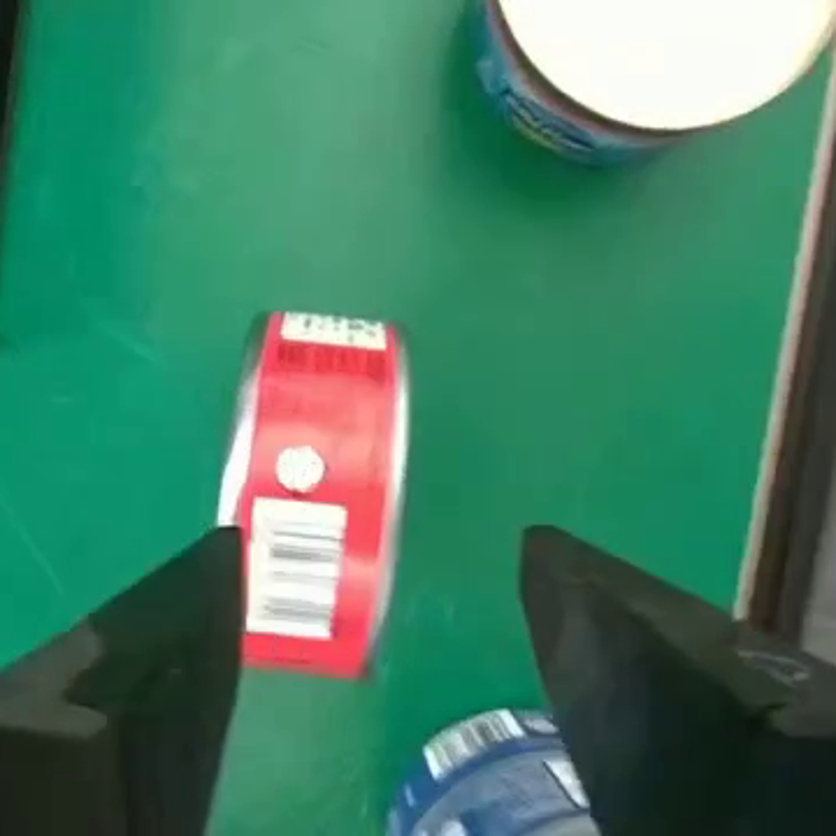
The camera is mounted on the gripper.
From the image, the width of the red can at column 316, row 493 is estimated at 2.8 cm.
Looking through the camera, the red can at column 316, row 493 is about 13.9 cm away.
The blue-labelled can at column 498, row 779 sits 19.5 cm from the camera.
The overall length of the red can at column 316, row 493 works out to 7.3 cm.
